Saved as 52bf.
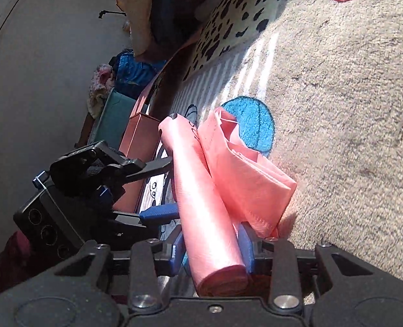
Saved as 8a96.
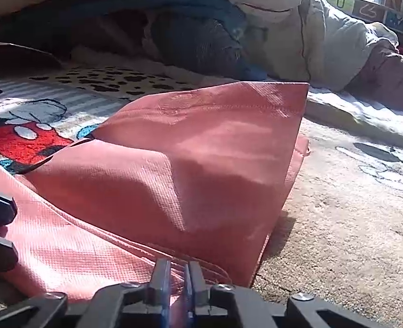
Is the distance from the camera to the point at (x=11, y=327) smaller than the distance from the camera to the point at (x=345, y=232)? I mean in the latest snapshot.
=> yep
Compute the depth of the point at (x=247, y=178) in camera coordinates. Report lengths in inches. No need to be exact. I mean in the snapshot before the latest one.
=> around 5 inches
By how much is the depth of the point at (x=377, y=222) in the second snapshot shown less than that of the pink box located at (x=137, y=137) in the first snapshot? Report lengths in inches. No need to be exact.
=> 10 inches
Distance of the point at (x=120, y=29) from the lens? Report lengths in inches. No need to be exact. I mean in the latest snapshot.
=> around 28 inches
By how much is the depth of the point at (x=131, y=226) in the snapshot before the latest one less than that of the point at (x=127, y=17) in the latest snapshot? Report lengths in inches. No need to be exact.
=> 19 inches
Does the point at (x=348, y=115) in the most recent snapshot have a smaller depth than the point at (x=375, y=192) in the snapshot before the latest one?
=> nope
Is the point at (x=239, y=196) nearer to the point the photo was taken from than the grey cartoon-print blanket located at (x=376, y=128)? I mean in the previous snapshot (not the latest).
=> nope
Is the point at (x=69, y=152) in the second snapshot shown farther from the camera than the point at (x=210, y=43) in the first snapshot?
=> nope
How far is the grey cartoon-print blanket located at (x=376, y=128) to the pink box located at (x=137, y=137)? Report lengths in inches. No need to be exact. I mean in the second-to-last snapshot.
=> around 18 inches
